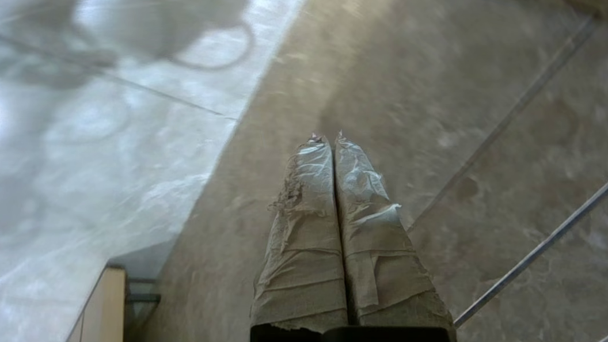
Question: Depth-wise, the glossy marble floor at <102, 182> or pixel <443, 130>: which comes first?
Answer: It's pixel <443, 130>.

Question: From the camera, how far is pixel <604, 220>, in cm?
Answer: Roughly 23.3 cm from the viewpoint.

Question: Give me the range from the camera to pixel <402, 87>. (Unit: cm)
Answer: About 40.0 cm from the camera.

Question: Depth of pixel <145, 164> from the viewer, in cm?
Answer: Around 70.8 cm.

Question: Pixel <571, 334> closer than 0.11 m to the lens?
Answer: no

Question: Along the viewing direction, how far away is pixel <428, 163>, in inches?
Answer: Its depth is about 13.8 in.

